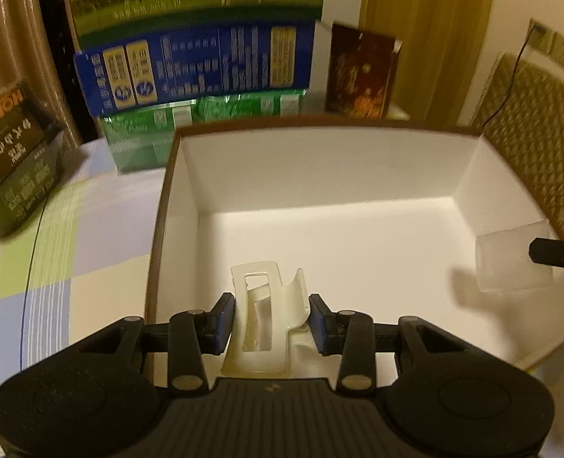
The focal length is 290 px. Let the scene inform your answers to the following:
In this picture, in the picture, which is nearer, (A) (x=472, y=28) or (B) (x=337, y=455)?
(B) (x=337, y=455)

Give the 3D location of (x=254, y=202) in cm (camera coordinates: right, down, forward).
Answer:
(-3.0, -3.0, 31.6)

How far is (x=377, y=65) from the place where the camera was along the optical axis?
0.374 meters

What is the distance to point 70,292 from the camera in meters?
0.246

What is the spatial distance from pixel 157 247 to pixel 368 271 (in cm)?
20.7

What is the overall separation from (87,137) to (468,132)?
1.456m

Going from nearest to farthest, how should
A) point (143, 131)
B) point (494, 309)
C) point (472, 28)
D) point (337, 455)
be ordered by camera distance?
point (337, 455) < point (494, 309) < point (143, 131) < point (472, 28)

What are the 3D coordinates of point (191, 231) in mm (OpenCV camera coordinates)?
(-86, 2, 268)

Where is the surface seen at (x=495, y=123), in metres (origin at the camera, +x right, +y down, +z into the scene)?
(0.623, -0.305, 0.628)

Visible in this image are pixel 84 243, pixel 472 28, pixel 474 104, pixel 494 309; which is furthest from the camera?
pixel 474 104

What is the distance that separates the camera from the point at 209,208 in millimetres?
313

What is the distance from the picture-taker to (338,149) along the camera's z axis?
0.905 feet

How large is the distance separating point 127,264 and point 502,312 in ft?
1.378

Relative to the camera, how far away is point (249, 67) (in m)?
0.296

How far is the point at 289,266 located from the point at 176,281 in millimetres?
125

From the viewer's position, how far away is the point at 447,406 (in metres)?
0.046

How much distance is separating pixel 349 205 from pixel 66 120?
1.252 meters

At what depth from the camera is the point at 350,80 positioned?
0.418 meters

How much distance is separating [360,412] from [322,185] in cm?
27.5

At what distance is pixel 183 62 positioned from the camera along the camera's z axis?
0.272m

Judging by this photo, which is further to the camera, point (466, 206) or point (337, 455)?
point (466, 206)

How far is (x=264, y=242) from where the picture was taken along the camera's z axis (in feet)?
0.989

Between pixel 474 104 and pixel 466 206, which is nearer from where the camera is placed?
pixel 466 206
